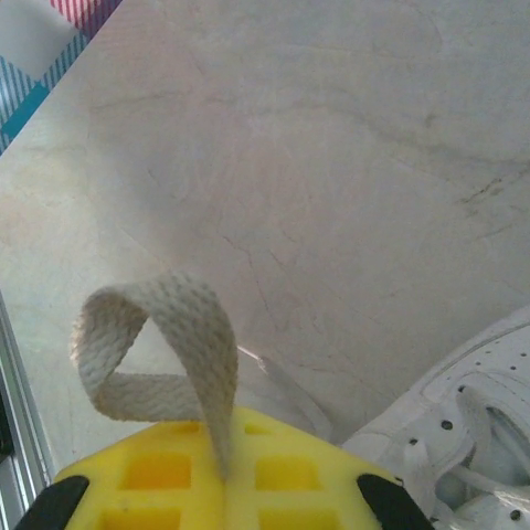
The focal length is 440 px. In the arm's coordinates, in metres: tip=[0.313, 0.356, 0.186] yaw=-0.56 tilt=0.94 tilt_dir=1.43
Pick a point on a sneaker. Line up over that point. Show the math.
Sneaker: at (477, 441)
Where the gripper would land: (222, 430)
Error right in the picture ≈ 0.047 m
Error up in the picture ≈ -0.005 m
Picture right, in the arm's axes = (cos(yaw), sin(yaw)) = (cos(-0.56), sin(-0.56)) = (0.847, -0.531)
Picture up, in the arm's axes = (-sin(yaw), cos(yaw)) = (0.531, 0.847)
Move = error right · picture right + error up · picture up = 0.047 · (0.847, -0.531) + (-0.005) · (0.531, 0.847) = (0.037, -0.029) m
Goal = tip + move = (0.313, 0.356) + (0.037, -0.029) = (0.350, 0.327) m
Distance to move = √(0.037² + (-0.029)²) = 0.047 m
Lined up before moving (within 0.02 m)? 0.047 ≥ 0.02, so no
